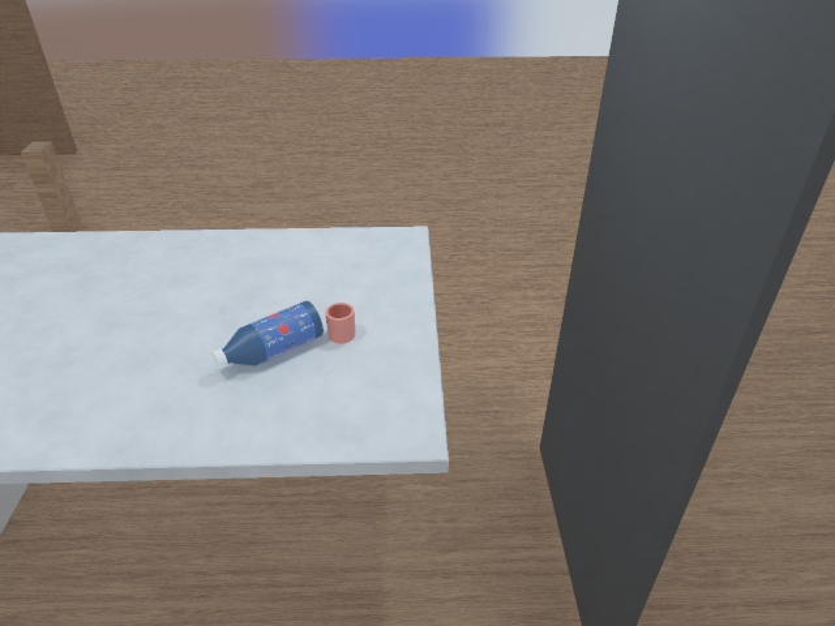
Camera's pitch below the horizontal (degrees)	37°
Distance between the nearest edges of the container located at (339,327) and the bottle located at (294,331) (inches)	0.4 inches
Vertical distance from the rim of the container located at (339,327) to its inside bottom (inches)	2.0 inches
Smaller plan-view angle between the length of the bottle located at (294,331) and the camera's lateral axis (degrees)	38°
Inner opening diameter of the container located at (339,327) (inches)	1.6 inches
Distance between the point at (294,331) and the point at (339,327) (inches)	3.0 inches
